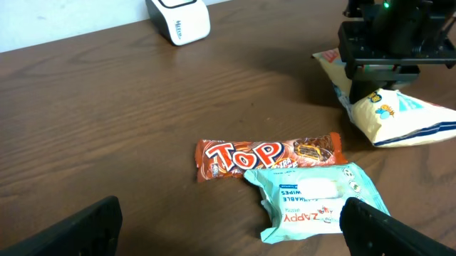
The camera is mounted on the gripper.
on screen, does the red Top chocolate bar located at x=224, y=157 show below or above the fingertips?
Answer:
Above
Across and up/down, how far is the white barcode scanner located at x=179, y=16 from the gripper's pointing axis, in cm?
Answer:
8.9 cm left, 7.1 cm up
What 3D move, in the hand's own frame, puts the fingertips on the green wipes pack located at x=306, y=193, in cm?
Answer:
7.1 cm right, 7.3 cm down, 9.2 cm forward
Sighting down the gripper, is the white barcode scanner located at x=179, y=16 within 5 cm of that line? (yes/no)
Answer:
No
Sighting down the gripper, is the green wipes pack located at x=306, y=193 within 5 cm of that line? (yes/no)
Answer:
No
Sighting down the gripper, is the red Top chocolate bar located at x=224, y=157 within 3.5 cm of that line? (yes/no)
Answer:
No
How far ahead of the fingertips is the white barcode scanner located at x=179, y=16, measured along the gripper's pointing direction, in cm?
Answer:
38.8 cm
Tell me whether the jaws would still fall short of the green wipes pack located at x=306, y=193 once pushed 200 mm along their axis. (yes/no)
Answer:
No
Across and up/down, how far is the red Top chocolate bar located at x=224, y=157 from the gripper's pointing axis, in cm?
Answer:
0.5 cm left, 7.0 cm down
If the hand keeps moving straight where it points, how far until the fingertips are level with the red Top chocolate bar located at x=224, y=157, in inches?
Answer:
5.8 in
